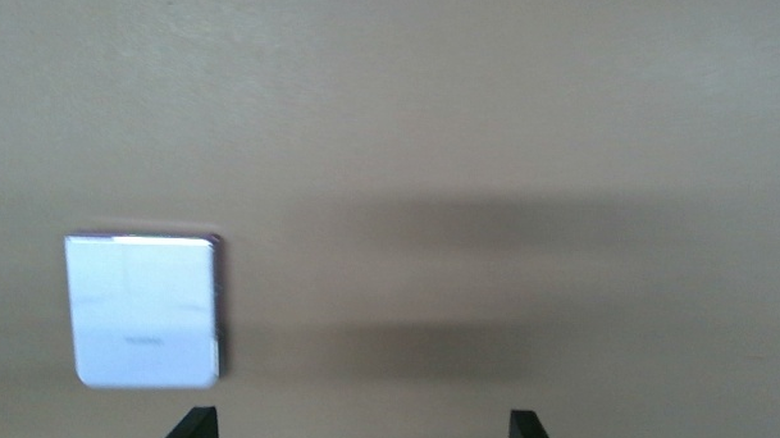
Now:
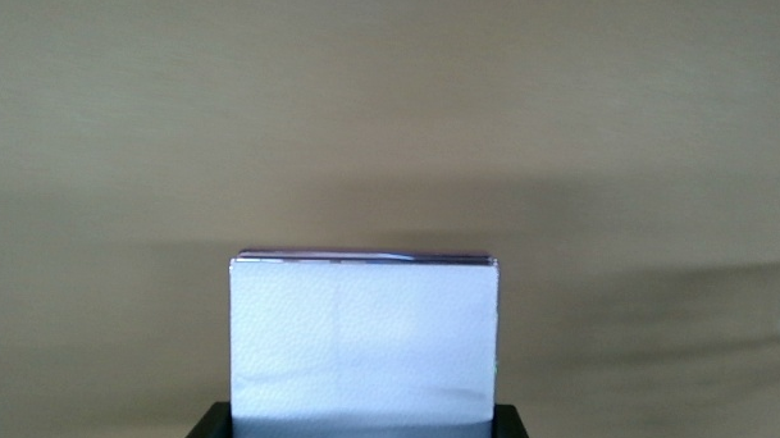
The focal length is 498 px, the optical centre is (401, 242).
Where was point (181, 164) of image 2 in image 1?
out of view
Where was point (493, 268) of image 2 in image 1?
moved
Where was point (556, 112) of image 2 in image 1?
out of view
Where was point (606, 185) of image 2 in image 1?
out of view
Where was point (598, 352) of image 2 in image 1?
out of view
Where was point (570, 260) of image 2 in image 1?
out of view
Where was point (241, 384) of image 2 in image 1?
moved
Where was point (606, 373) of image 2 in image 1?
out of view
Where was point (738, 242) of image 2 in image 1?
out of view
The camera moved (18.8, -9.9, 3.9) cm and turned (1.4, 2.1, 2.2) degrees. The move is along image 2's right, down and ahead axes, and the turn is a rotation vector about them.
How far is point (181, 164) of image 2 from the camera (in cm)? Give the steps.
In image 1: out of view, so can't triangulate
Depth by eye ~ 22.7 cm
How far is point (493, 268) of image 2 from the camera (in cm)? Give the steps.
In image 1: it moved, so can't triangulate
Depth by eye ~ 13.6 cm
